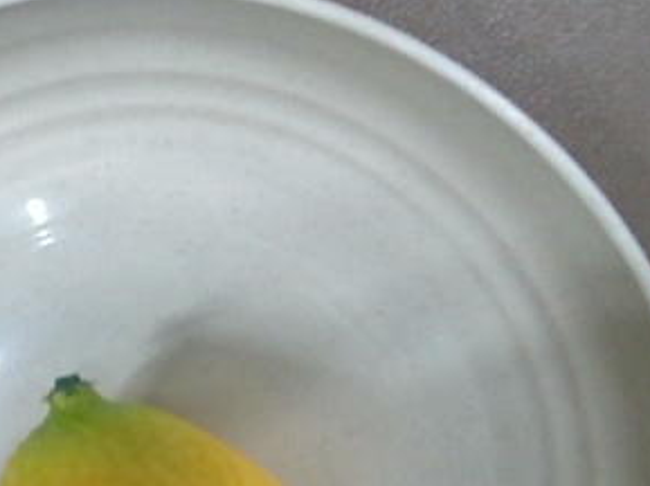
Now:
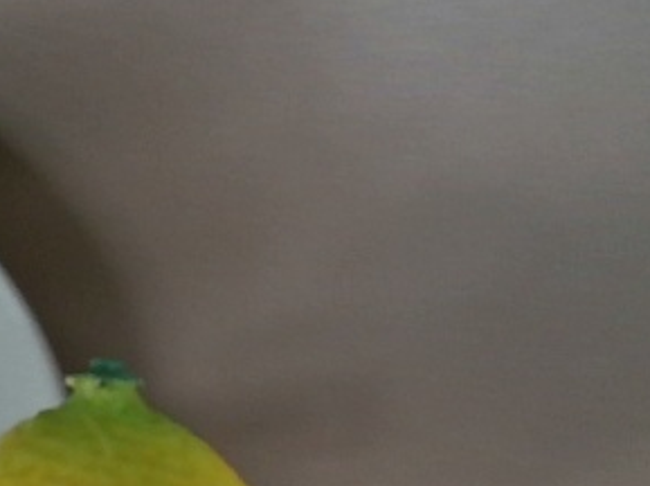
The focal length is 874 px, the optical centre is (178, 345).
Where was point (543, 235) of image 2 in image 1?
out of view
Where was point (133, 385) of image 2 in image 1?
moved
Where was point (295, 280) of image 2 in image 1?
out of view
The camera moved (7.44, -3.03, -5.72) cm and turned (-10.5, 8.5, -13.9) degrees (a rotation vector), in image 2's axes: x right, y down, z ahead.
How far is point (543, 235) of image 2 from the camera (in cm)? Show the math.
Same point in image 1: out of view, so can't triangulate
Depth by eye ≈ 20.9 cm
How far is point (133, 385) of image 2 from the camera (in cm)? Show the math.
Same point in image 1: it moved, so can't triangulate
Depth by eye ≈ 14.3 cm
